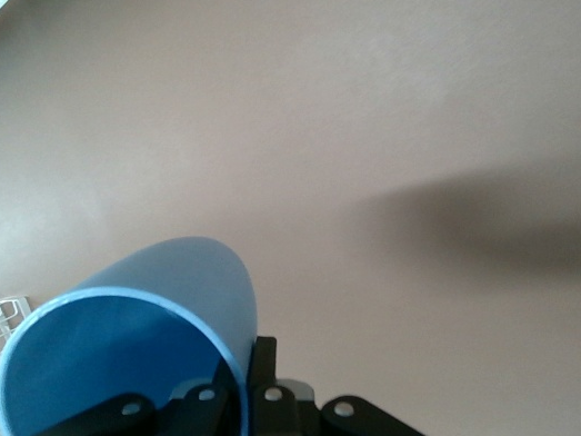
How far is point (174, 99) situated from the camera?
0.442 meters

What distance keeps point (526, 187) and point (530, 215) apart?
20 mm

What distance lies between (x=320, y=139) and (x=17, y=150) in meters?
0.530

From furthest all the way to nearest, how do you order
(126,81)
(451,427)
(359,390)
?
(126,81) → (359,390) → (451,427)

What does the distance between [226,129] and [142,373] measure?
0.924ft

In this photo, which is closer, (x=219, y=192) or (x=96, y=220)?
(x=219, y=192)

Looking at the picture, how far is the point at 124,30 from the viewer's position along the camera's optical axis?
17.72 inches

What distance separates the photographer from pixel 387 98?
32.6 centimetres

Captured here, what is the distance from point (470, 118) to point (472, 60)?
39mm

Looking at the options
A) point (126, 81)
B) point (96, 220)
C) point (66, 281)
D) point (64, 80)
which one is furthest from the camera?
point (66, 281)

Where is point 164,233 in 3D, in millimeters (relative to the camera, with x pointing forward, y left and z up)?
(516, 151, -18)

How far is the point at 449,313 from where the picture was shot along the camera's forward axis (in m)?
0.353

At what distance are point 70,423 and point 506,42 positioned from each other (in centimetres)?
30.4

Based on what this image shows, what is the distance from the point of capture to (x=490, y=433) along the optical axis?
0.367 m

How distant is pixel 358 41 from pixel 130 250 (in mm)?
398

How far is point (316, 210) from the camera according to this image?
392 millimetres

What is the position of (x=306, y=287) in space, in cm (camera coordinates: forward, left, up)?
(42.5, -1.5, -6.8)

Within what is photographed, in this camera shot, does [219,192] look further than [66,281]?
No

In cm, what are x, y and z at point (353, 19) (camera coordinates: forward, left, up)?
(32.0, -4.8, 15.0)

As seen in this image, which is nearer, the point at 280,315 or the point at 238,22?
the point at 238,22

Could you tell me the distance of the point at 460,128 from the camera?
0.305 m

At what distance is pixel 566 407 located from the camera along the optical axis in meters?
0.327

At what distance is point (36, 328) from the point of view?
13.3cm
